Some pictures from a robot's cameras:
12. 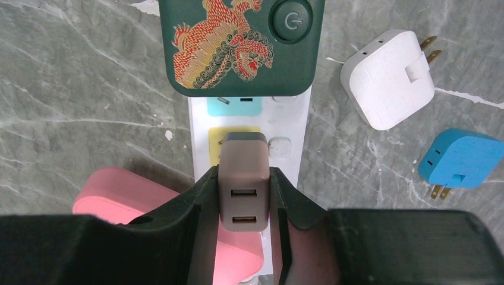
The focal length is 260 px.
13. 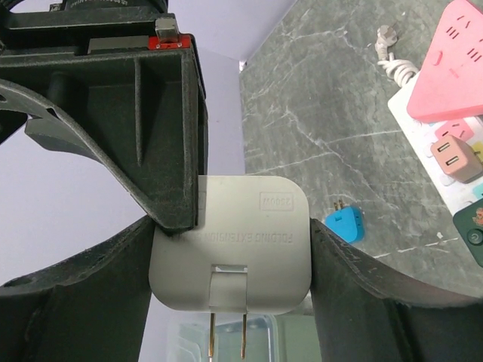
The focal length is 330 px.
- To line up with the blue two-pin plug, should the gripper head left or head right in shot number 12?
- right
